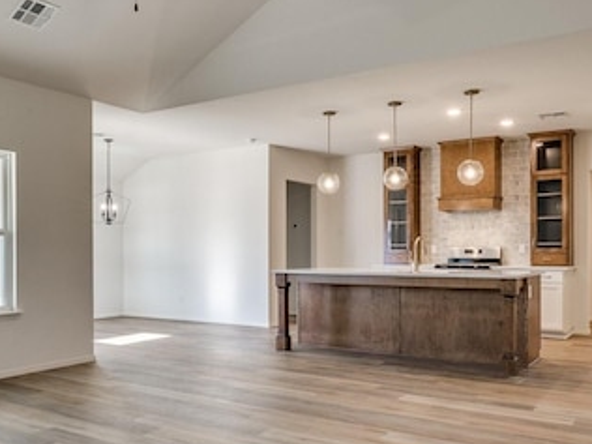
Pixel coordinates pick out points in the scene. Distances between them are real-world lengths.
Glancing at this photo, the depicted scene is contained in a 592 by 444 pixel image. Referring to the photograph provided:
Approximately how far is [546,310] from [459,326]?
2.66 meters

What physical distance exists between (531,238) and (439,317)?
10.1 ft

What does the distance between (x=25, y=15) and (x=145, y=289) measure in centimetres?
617

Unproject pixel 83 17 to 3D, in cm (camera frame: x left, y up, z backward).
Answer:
(176, 168, -506)

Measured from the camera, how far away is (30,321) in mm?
5739

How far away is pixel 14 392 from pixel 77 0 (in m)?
3.22

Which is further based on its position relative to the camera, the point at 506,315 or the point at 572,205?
the point at 572,205

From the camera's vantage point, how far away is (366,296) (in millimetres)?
6272

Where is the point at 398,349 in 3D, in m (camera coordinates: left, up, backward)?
(-1.04, -1.31, -5.99)

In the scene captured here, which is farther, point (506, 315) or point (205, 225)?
point (205, 225)

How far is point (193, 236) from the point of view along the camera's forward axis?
31.9 ft

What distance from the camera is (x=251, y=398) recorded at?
4.56 m

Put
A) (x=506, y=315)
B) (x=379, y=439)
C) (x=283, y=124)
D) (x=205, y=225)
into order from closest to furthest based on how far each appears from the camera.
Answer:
(x=379, y=439) → (x=506, y=315) → (x=283, y=124) → (x=205, y=225)

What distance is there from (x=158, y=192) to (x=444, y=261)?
15.9 feet

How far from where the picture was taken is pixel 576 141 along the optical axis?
800cm

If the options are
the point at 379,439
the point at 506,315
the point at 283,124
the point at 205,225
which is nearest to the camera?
the point at 379,439

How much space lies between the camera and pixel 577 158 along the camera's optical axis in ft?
26.2

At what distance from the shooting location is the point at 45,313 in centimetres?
587

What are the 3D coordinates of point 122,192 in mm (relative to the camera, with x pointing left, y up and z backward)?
(3057, 502, -10568)

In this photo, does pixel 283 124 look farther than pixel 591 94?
Yes

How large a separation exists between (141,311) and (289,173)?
3638mm

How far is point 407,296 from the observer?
19.6 ft

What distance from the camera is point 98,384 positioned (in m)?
5.07
